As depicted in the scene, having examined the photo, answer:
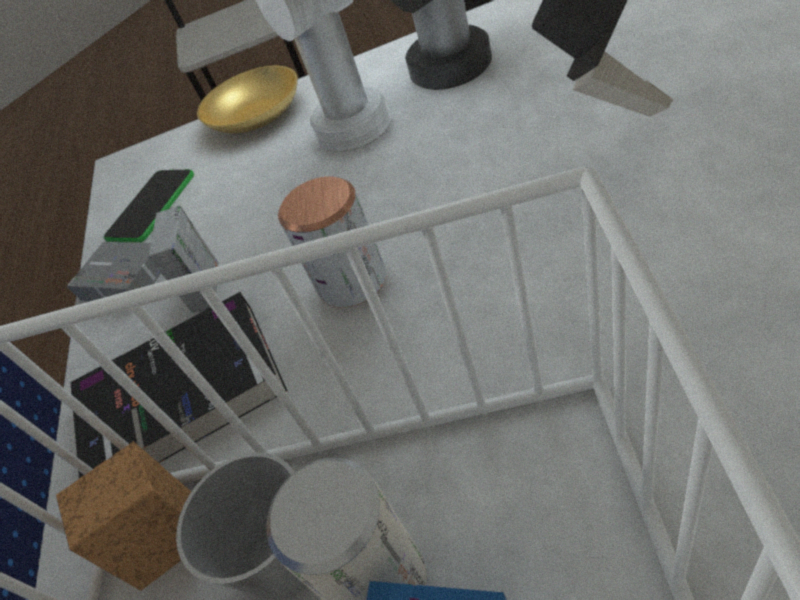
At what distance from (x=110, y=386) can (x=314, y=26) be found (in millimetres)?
443

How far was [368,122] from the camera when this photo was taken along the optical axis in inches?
30.57

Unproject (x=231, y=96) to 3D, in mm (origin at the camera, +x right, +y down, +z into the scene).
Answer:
(-260, -313, 956)

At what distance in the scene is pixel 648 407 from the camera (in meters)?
0.32

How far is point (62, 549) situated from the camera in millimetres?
513

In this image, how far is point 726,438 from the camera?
219mm

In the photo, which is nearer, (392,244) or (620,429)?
(620,429)

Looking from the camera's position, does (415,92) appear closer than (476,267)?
No

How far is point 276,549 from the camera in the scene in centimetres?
33.3

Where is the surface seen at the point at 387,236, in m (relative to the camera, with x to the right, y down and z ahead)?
(-0.007, -0.036, 0.347)

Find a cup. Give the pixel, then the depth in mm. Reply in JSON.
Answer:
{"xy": [236, 527], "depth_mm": 453}

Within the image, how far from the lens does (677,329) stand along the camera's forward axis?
0.25 metres

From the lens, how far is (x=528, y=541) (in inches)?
16.52

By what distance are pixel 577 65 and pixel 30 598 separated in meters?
0.48

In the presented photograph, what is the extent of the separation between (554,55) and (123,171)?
0.64 m

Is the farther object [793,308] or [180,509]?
[793,308]

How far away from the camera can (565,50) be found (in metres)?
0.34

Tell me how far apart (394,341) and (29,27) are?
4.42 metres
